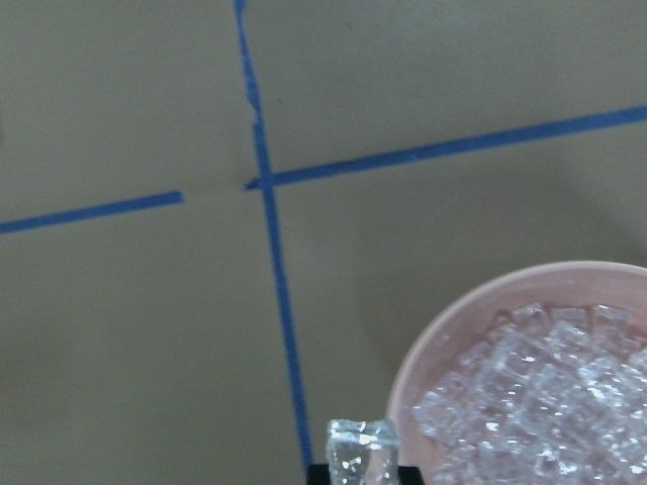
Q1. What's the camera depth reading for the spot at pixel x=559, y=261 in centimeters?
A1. 32.3 centimetres

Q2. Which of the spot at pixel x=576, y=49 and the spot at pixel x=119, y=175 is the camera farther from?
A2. the spot at pixel x=119, y=175

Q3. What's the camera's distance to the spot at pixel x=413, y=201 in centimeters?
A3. 34.3 centimetres

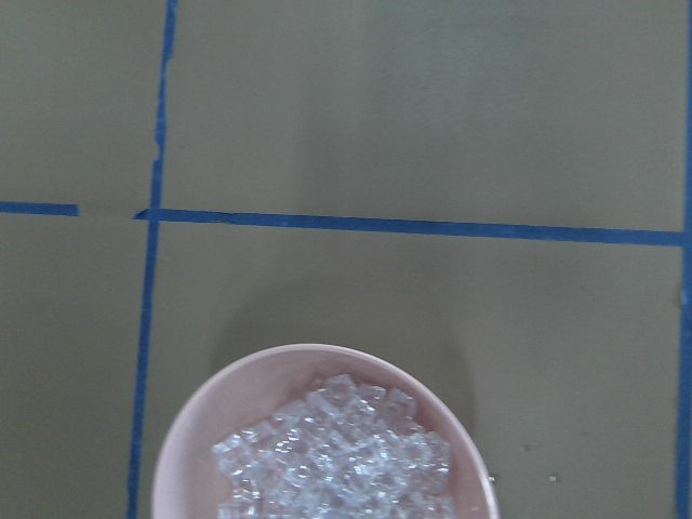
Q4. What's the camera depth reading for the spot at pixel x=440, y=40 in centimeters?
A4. 38.7 centimetres

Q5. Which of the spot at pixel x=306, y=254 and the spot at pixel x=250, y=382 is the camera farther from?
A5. the spot at pixel x=306, y=254

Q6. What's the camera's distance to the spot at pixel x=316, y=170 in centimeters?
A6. 39.9 centimetres

